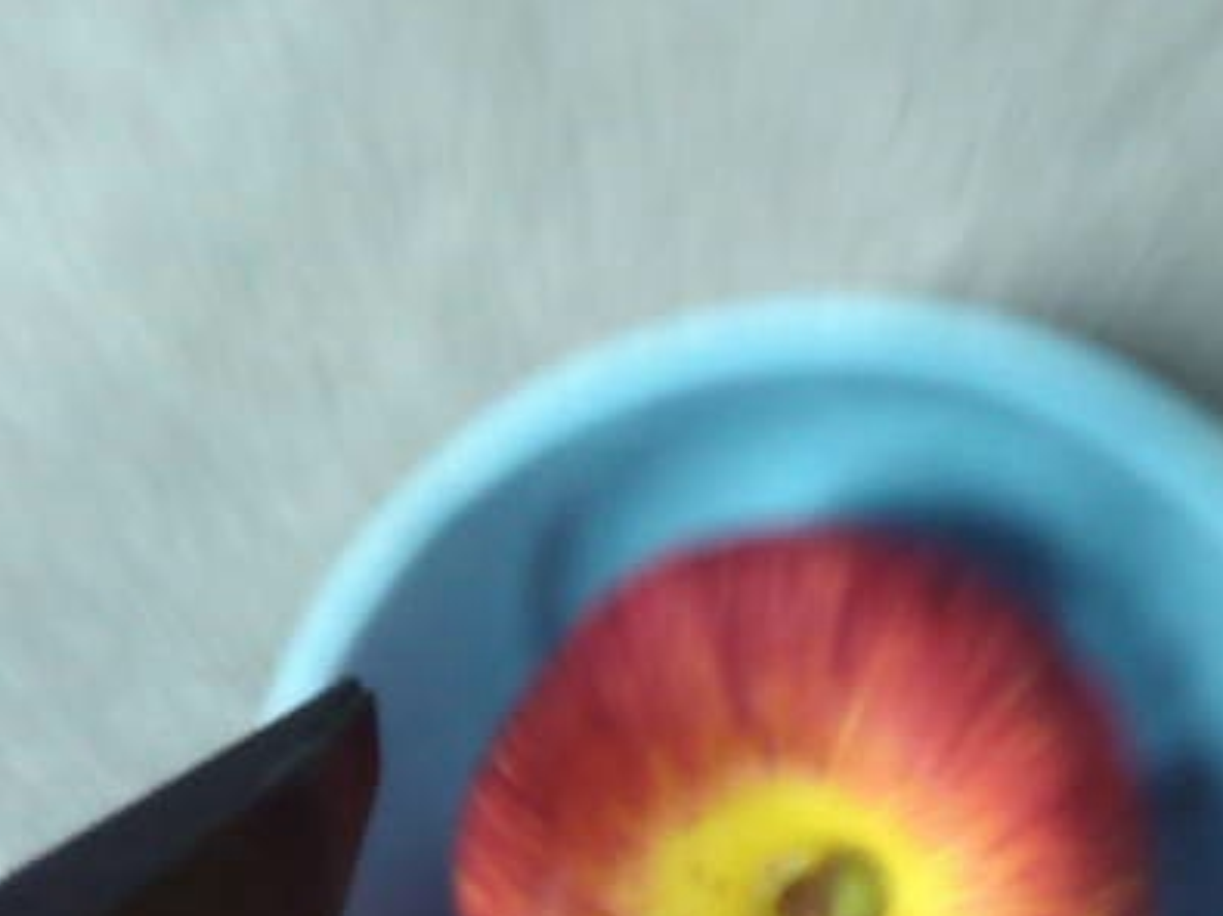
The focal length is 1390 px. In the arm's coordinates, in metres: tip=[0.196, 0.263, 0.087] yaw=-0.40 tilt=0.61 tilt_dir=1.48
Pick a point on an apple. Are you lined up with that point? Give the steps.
Apple: at (800, 852)
Going straight down, the gripper lands at: (825, 720)
Offset right in the picture ≈ -0.002 m
Offset up in the picture ≈ -0.011 m
Picture right, in the arm's axes = (cos(yaw), sin(yaw)) = (cos(-0.40), sin(-0.40)) = (0.921, -0.389)
Picture up, in the arm's axes = (-sin(yaw), cos(yaw)) = (0.389, 0.921)
Move = offset right × picture right + offset up × picture up = -0.002 × (0.921, -0.389) + (-0.011) × (0.389, 0.921) = (-0.006, -0.009) m
Target = tip + move = (0.196, 0.263) + (-0.006, -0.009) = (0.190, 0.254) m
Length of the move = √((-0.006)² + (-0.009)²) = 0.011 m
Lined up (within 0.02 m)? 0.011 < 0.02, so yes
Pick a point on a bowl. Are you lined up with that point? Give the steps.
Bowl: at (992, 434)
Going straight down, the gripper lands at: (825, 720)
Offset right in the picture ≈ 0.012 m
Offset up in the picture ≈ 0.032 m
Picture right, in the arm's axes = (cos(yaw), sin(yaw)) = (cos(-0.40), sin(-0.40)) = (0.921, -0.389)
Picture up, in the arm's axes = (-sin(yaw), cos(yaw)) = (0.389, 0.921)
Move = offset right × picture right + offset up × picture up = 0.012 × (0.921, -0.389) + 0.032 × (0.389, 0.921) = (0.024, 0.025) m
Target = tip + move = (0.196, 0.263) + (0.024, 0.025) = (0.220, 0.288) m
Length of the move = √(0.024² + 0.025²) = 0.035 m
Lined up (within 0.02 m)? 0.035 ≥ 0.02, so no
